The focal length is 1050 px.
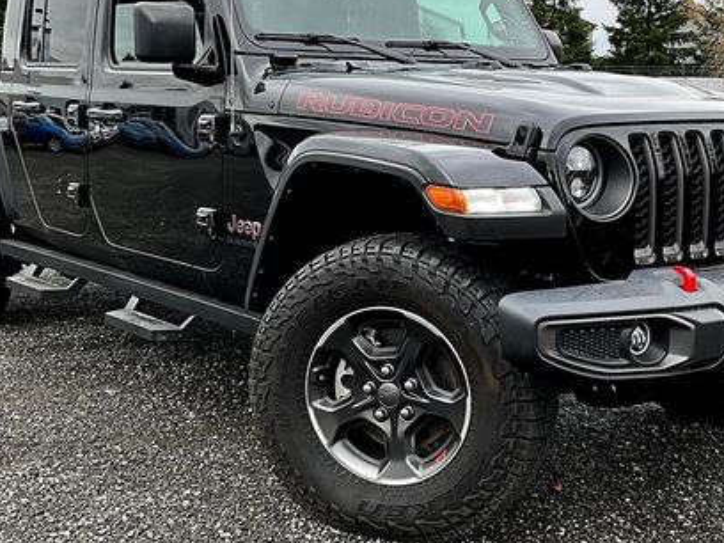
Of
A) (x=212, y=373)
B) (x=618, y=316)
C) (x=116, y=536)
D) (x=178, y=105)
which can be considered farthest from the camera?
(x=212, y=373)

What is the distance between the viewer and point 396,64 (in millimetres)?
3806

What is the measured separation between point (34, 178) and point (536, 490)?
269cm

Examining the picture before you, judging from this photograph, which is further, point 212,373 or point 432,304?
point 212,373

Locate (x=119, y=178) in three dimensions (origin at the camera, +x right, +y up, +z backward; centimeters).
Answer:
(-96, 37, -417)

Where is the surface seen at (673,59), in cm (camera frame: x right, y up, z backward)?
(1331, 906, -4426)

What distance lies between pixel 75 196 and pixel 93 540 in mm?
1815

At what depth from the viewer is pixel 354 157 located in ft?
9.79

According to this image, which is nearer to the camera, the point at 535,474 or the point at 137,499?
the point at 535,474

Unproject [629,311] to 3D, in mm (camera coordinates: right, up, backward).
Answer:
(671, -100, -2620)

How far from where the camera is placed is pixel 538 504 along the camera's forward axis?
3.28m

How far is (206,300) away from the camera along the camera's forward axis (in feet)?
12.6

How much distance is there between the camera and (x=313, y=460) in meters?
3.09

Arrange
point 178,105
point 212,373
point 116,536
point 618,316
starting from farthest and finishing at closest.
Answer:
point 212,373, point 178,105, point 116,536, point 618,316

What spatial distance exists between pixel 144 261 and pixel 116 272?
26 centimetres

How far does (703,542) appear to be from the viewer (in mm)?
3044

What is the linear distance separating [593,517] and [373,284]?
1025mm

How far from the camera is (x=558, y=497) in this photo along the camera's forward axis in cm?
335

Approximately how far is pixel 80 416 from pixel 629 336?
94.4 inches

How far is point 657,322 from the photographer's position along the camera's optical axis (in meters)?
2.65

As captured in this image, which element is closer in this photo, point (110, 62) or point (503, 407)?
point (503, 407)

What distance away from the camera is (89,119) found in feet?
14.1

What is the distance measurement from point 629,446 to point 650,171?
131 centimetres
